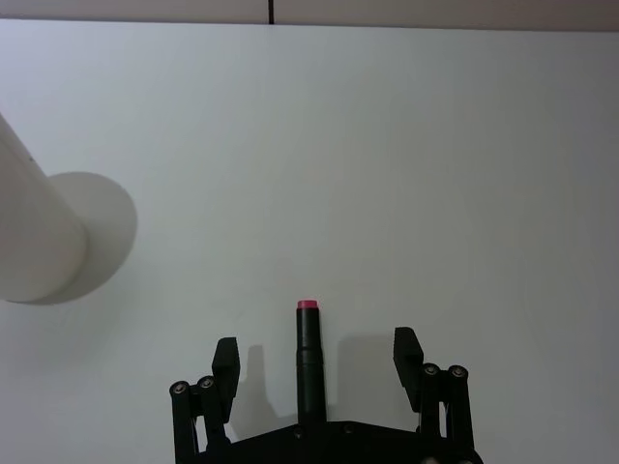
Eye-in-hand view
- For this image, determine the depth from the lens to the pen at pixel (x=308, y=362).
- 21.9 cm
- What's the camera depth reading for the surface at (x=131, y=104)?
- 30.1 cm
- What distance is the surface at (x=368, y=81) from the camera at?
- 32.9 cm
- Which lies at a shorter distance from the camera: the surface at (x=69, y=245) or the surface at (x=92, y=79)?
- the surface at (x=69, y=245)
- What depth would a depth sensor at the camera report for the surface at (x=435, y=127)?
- 31.6 cm
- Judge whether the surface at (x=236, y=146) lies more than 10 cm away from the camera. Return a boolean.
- true
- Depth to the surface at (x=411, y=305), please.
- 25.7 cm
